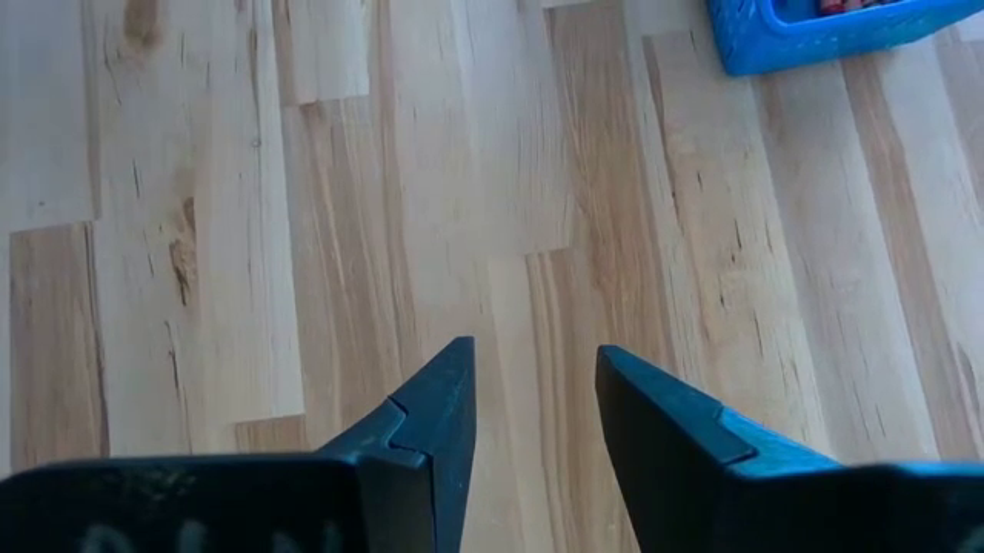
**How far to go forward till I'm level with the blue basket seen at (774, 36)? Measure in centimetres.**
roughly 10.4 centimetres

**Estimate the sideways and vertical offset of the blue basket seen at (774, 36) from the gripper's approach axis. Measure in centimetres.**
8.8 centimetres to the right, then 7.4 centimetres up

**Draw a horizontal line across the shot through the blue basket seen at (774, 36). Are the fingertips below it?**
yes

